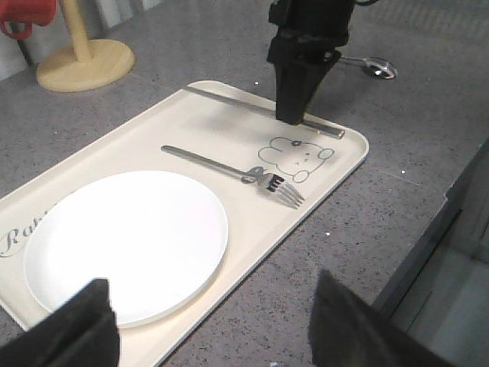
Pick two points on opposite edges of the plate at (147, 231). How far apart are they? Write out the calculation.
Actual span ≈ 18.2 cm
Opposite edges: (26, 249), (224, 249)
Span in the image = 224 - 26 = 198 px
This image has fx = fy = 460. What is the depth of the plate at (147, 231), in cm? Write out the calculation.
Distance from the camera = focal length * actual span / span in the image = 460 * 18.2 / 198 = 42.3 cm
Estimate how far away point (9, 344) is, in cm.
7.9
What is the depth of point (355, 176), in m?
0.477
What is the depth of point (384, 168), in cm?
48.0
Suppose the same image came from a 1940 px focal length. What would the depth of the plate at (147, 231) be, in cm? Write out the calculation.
Distance from the camera = focal length * actual span / span in the image = 1940 * 18.2 / 198 = 178.3 cm
